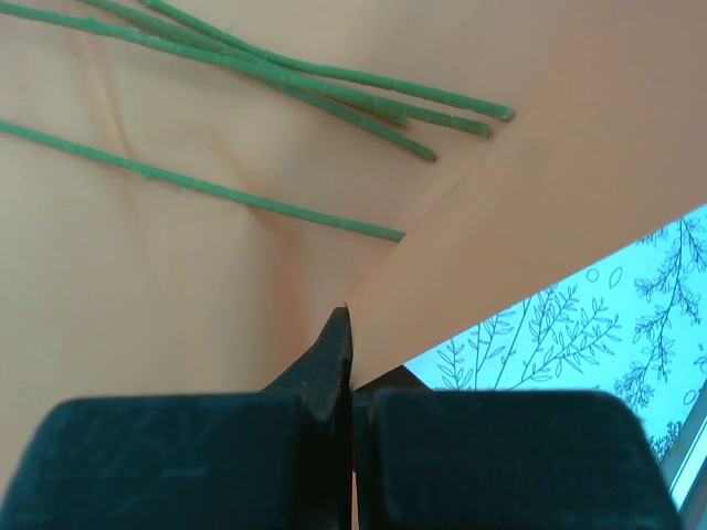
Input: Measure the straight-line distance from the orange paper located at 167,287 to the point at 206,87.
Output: 0.104 m.
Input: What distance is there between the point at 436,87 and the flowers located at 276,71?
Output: 0.083 m.
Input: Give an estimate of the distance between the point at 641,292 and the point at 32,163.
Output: 0.306 m.
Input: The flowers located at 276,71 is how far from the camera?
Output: 0.221 m.
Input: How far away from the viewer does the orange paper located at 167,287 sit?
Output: 0.206 m.
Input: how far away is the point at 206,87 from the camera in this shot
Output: 0.221 m.
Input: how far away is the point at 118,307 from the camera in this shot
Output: 0.204 m.
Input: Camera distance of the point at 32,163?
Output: 0.214 m.
